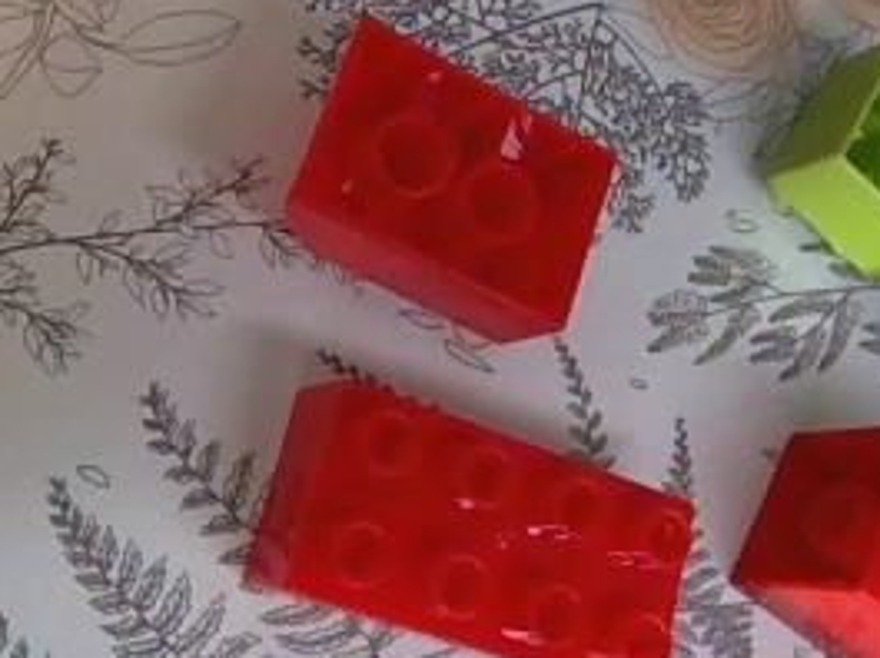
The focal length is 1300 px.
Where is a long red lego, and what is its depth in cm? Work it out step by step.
Position in the image: (466, 536)
Endpoints: (276, 471), (675, 596)
Apparent span = √((675 − 276)² + (596 − 471)²) = 418 px
Real span ≈ 6.5 cm
Depth = focal length × real span / apparent span = 1300 × 6.5 / 418 = 20.2 cm
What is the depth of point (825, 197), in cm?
23.5
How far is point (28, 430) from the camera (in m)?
0.19
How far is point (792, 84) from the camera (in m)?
0.25
